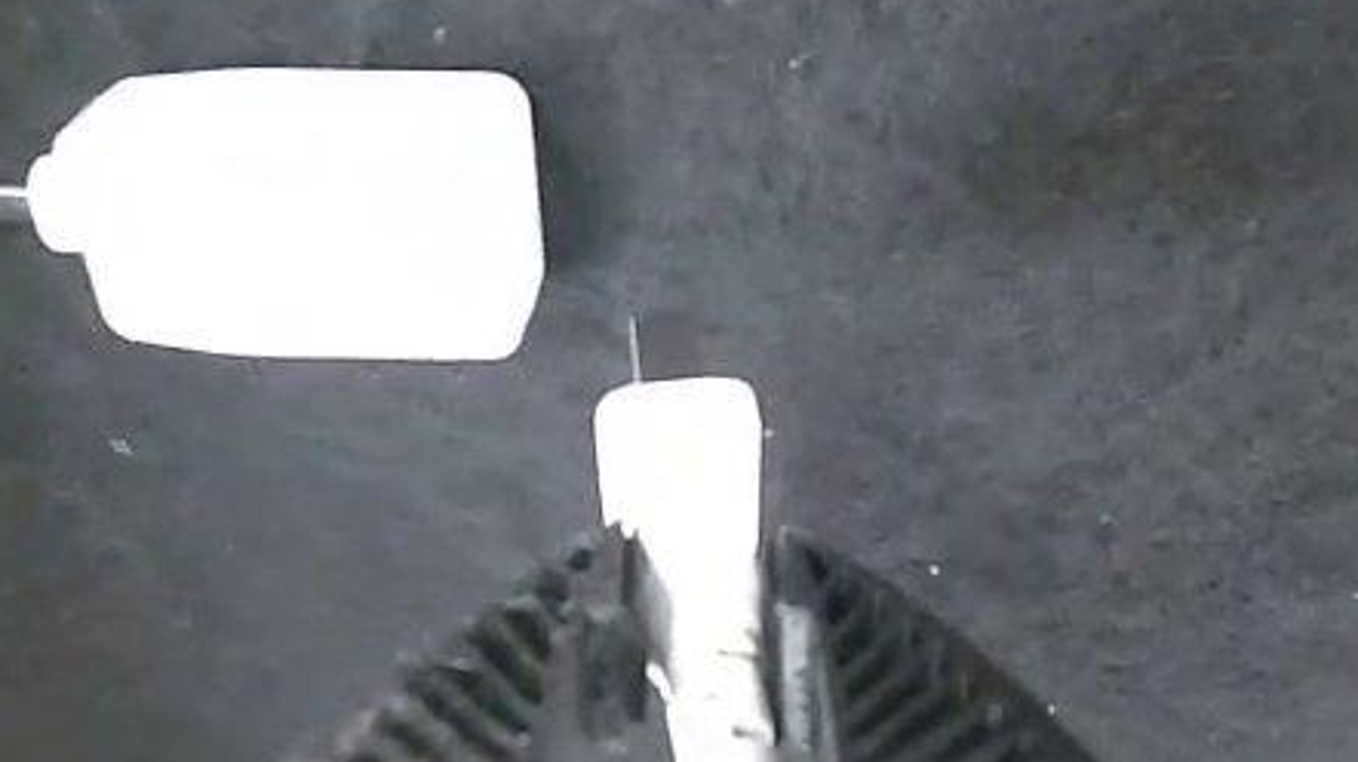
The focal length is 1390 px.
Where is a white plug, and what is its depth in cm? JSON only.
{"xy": [253, 210], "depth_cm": 15.4}
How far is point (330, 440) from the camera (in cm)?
19.2
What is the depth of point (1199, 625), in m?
0.202
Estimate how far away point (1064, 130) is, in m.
0.162
